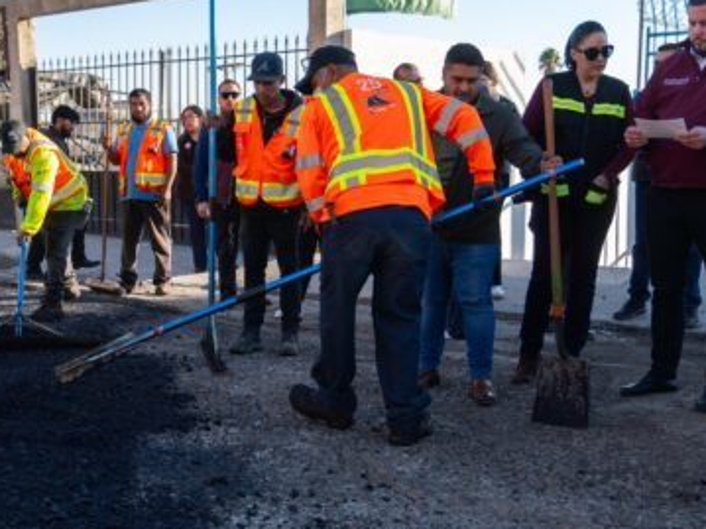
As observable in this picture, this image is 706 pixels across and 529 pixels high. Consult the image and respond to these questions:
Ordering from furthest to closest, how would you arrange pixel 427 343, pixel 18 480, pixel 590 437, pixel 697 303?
pixel 697 303
pixel 427 343
pixel 590 437
pixel 18 480

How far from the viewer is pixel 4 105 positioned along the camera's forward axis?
44.2 feet

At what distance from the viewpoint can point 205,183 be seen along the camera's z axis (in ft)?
23.2

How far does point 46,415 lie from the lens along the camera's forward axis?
4.19 m

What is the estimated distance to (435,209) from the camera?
175 inches

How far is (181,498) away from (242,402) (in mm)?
1302

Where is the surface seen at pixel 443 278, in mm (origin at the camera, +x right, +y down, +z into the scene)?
(481, 72, 4808)

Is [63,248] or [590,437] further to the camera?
[63,248]

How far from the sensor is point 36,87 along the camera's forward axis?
1303 centimetres

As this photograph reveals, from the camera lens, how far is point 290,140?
5.26 meters

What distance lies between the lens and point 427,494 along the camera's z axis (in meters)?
3.39

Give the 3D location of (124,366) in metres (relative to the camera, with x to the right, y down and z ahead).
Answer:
(-1.32, 0.59, 5.18)

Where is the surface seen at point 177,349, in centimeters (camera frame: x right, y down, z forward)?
(-113, 54, 578)

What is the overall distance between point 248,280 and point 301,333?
79 cm

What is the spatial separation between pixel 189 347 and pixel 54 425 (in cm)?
183

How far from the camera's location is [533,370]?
5.01 meters

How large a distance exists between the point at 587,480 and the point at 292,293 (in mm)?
2593

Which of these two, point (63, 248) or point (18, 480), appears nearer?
point (18, 480)

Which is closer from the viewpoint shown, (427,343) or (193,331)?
(427,343)

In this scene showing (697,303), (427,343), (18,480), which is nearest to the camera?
(18,480)

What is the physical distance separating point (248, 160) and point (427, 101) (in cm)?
164

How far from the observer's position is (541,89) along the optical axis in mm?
4719

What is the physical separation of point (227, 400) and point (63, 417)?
834 mm
